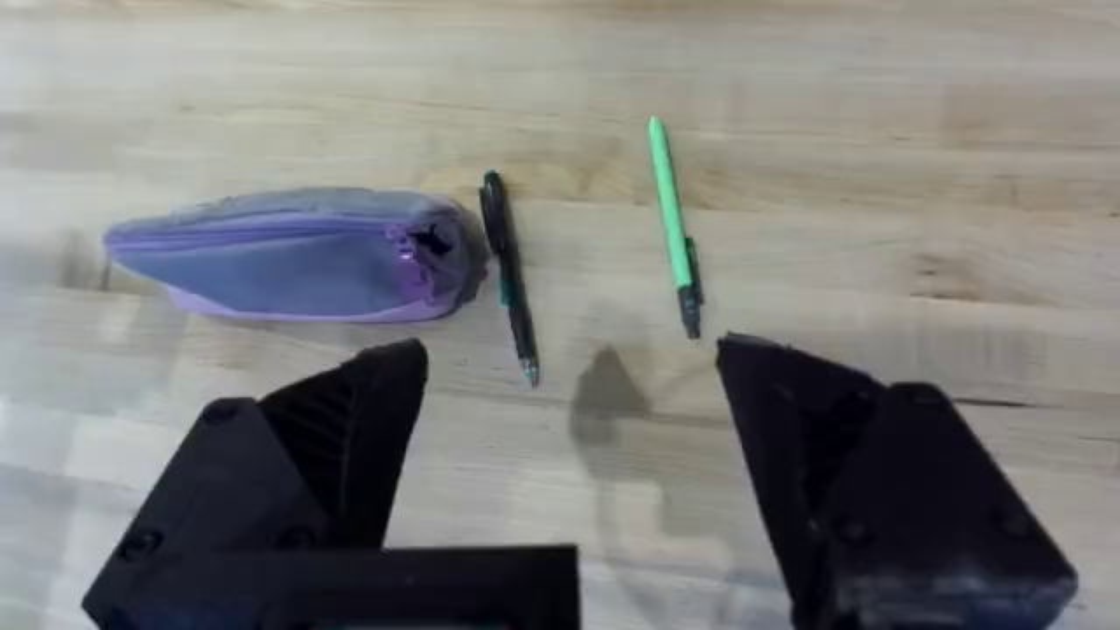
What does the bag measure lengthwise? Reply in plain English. around 22.7 cm
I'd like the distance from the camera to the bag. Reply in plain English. Close to 36.4 cm.
